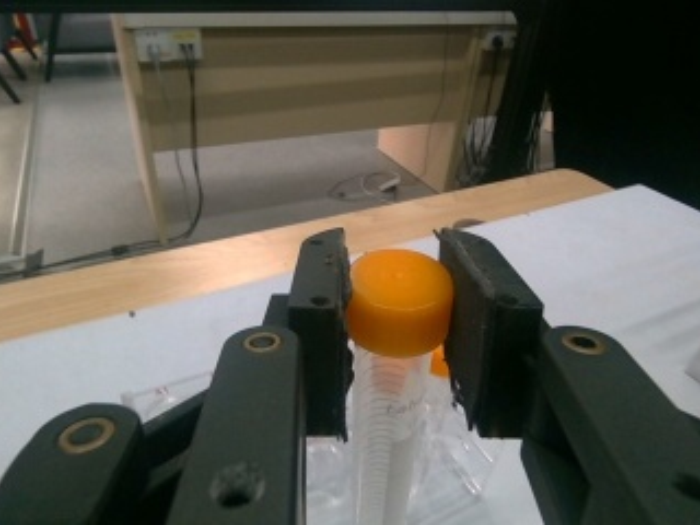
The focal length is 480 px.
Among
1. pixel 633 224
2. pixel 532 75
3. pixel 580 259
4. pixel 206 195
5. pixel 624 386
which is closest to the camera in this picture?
pixel 624 386

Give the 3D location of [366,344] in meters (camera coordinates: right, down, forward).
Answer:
(0.003, 0.017, 0.096)

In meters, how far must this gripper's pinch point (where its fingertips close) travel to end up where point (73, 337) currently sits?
0.291

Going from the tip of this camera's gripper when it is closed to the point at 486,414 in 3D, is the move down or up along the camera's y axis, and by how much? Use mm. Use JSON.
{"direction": "down", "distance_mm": 25}

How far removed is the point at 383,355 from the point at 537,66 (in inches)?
60.00

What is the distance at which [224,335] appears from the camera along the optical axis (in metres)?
0.333

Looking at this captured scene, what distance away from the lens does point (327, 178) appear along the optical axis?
2.155 meters

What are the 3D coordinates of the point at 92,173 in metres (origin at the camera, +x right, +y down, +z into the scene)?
(-1.106, -0.381, 2.017)

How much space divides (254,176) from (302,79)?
0.704m

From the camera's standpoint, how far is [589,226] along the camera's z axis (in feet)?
1.638

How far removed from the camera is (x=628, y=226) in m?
0.505

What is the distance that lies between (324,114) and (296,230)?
1205 millimetres

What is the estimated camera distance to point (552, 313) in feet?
1.244

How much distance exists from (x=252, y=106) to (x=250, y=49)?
6.53 inches

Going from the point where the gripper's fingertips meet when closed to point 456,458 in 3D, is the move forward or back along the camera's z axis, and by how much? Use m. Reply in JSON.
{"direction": "forward", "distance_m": 0.153}

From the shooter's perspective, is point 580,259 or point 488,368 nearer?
point 488,368

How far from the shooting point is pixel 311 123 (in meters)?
1.597

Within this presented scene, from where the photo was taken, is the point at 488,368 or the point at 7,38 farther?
the point at 7,38

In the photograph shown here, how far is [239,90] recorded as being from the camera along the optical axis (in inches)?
56.57

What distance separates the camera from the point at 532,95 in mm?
1442

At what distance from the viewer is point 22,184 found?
190.0cm

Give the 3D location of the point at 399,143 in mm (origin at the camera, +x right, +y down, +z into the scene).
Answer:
(236, -574, 2293)

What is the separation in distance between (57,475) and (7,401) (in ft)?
0.949

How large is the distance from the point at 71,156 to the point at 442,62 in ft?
5.565

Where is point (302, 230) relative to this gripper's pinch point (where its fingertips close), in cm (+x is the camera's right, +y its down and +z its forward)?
(-5.7, -3.5, 37.8)

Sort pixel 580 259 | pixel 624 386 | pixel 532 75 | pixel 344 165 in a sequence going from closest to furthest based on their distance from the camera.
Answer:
pixel 624 386 → pixel 580 259 → pixel 532 75 → pixel 344 165

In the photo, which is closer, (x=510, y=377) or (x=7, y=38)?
(x=510, y=377)
